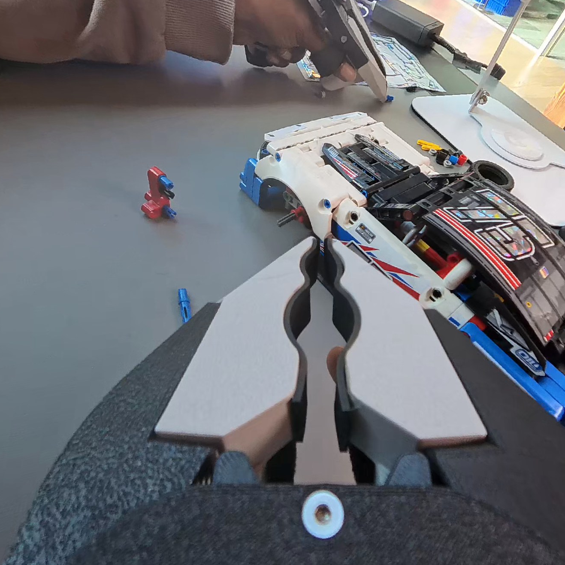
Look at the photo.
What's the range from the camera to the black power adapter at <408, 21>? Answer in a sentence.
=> Its depth is about 49.8 centimeters.
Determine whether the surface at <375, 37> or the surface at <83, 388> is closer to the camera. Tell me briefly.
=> Looks like the surface at <83, 388>.
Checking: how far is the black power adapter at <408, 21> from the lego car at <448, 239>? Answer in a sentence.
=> It's about 52.1 centimeters.
